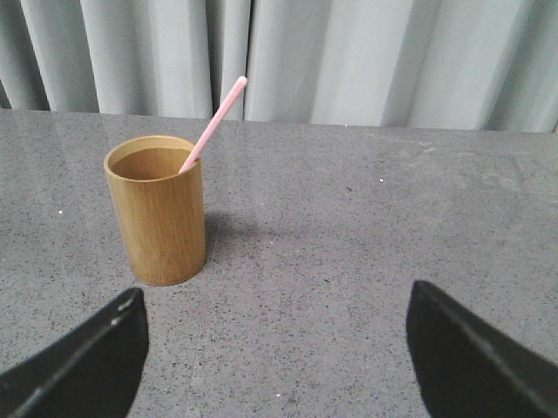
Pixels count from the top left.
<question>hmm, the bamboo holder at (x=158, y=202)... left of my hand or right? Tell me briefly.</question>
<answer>Left, that's it.</answer>
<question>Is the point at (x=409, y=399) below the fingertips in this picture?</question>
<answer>Yes.</answer>
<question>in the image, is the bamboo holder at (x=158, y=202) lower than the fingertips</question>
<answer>No.</answer>
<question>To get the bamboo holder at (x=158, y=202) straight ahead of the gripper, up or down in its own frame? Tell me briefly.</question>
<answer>It's down.</answer>
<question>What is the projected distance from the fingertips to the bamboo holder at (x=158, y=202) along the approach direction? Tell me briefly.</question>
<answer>Looks like 24.0cm.</answer>
